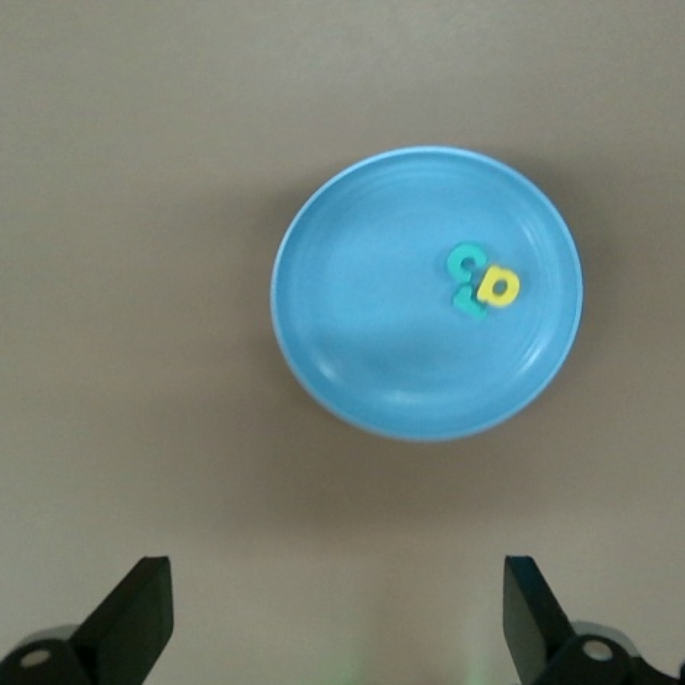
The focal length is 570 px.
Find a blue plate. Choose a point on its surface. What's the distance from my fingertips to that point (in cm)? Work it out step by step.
Where the fingertips would meet: at (340, 568), depth ≈ 16.4 cm
Blue plate: at (426, 279), depth ≈ 37.4 cm
Ahead = object depth − fingertip depth = 37.4 − 16.4 = 21.0 cm
Right of the fingertips ≈ 4.4 cm
Down from the fingertips ≈ -11.2 cm
Distance = √(ahead² + right² + down²) = √(21.0² + 4.4² + (-11.2)²) = 24.2 cm
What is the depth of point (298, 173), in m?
0.351
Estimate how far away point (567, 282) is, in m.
0.353
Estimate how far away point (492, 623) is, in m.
0.514
